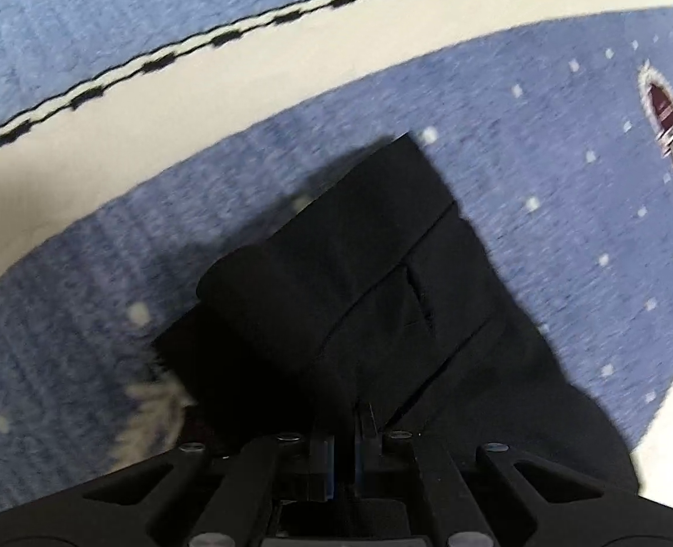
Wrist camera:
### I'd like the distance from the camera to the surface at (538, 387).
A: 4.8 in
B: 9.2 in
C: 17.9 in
B: 9.2 in

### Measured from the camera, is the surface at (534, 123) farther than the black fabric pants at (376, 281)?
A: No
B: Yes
B: Yes

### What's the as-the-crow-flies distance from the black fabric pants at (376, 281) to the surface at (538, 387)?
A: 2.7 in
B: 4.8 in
B: 4.8 in

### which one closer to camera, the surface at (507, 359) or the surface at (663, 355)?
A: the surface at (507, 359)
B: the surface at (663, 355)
A: the surface at (507, 359)

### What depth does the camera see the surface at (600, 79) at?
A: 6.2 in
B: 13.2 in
B: 13.2 in

